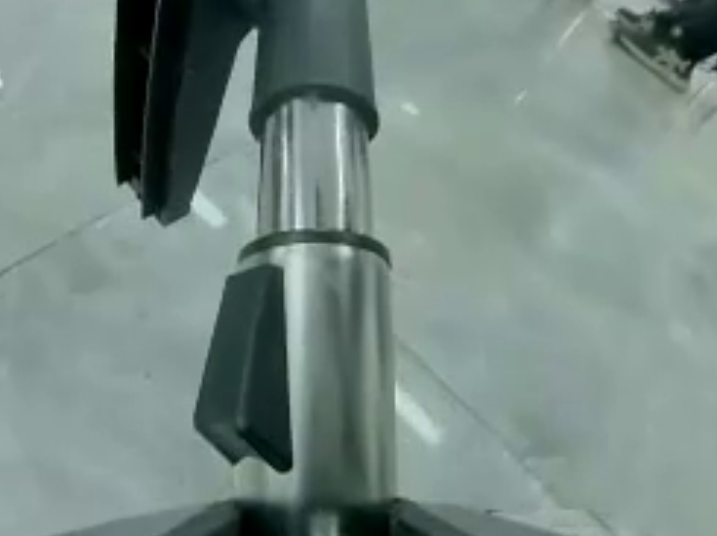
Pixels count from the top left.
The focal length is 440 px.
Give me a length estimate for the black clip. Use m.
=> 0.044 m.
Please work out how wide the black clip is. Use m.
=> 0.019 m.
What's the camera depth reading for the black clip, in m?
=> 0.098 m.
